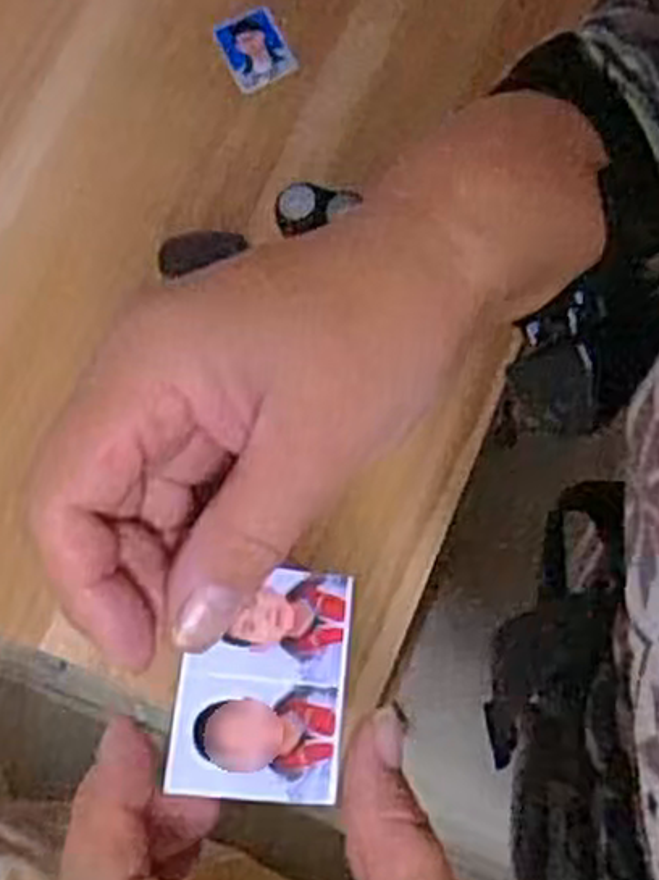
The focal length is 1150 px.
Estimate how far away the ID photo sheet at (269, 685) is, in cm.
27.2
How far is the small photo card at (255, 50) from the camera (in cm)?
74.9
